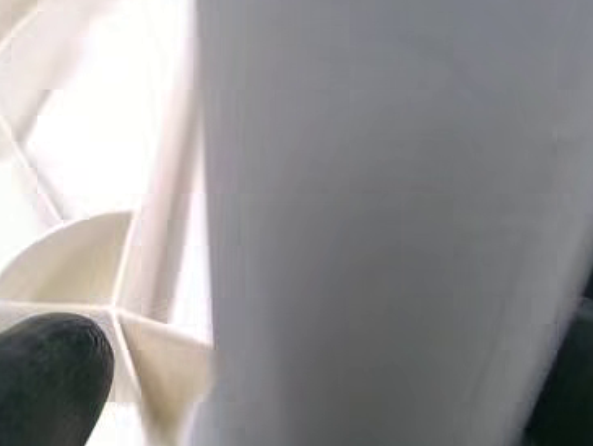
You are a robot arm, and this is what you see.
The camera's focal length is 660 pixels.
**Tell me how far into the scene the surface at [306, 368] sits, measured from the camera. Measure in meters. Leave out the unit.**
0.06

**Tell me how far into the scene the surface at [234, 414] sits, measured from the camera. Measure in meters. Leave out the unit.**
0.07

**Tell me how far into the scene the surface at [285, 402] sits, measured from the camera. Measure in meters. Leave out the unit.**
0.07

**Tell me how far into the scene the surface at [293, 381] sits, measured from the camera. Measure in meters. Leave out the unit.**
0.06

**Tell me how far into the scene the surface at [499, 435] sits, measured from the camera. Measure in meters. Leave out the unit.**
0.07

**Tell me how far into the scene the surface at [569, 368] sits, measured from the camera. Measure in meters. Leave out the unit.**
0.08

